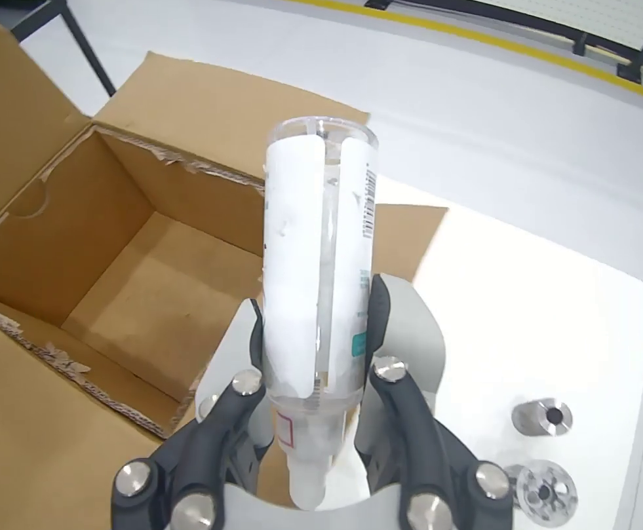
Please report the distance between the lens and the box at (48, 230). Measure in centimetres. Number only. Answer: 37.7
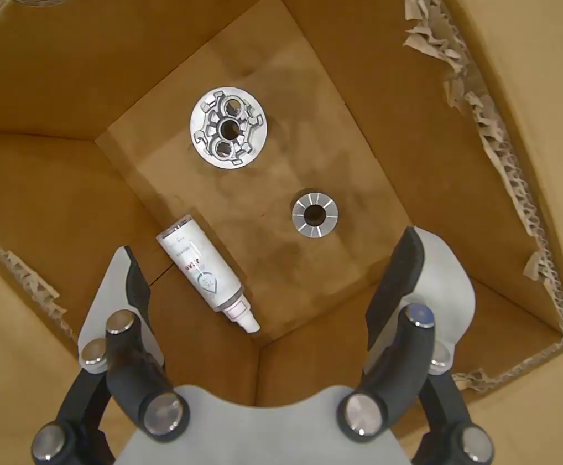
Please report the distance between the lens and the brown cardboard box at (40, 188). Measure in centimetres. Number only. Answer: 17.2
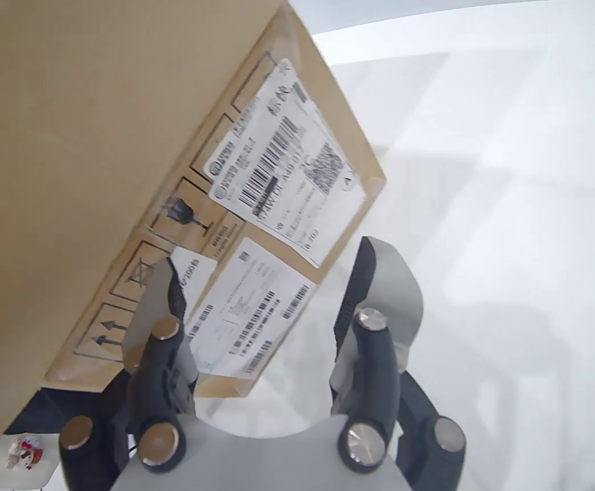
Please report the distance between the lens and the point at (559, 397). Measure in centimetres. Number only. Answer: 13.9
